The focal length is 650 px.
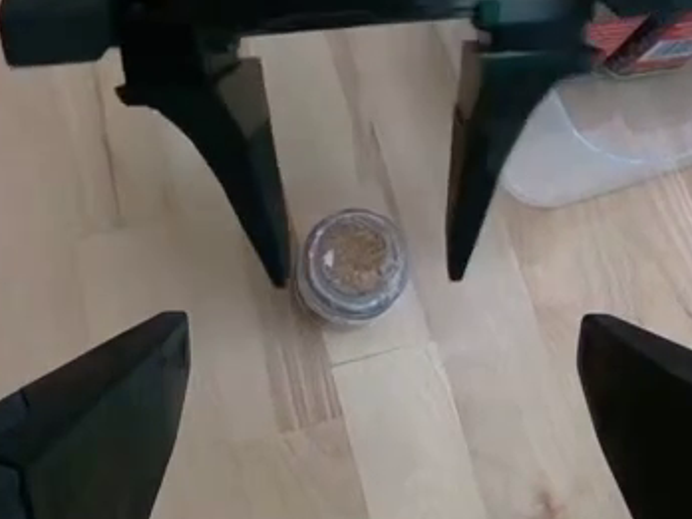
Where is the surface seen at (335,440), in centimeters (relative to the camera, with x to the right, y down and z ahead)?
(-0.5, 7.5, 27.2)

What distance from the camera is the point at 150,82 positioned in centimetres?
17.2

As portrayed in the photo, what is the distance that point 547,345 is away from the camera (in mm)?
291

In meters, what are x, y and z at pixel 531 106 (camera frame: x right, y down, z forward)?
(0.050, -0.041, 0.173)

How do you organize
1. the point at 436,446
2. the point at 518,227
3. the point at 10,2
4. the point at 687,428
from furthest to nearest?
1. the point at 518,227
2. the point at 436,446
3. the point at 10,2
4. the point at 687,428

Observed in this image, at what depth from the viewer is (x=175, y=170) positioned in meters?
0.288

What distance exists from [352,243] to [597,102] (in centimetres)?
16.6

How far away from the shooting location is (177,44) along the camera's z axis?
167 millimetres

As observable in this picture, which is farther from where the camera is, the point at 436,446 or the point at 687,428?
the point at 436,446

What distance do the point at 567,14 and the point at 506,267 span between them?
14.7 centimetres

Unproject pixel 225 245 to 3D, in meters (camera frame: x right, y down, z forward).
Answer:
(-0.053, -0.006, 0.283)

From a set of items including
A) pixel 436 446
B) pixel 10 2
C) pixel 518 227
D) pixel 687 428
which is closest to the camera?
pixel 687 428

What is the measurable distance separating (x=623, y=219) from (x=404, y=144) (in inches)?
4.31

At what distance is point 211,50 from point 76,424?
0.133 metres

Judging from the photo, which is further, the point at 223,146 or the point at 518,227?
the point at 518,227

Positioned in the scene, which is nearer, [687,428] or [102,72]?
[687,428]

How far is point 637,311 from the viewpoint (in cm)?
29.9

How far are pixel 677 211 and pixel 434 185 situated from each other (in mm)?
118

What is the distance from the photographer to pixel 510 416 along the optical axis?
282 millimetres

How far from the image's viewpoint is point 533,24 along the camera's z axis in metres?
0.167

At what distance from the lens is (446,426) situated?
0.278 meters

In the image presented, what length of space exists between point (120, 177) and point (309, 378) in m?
0.122

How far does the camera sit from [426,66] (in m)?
0.313
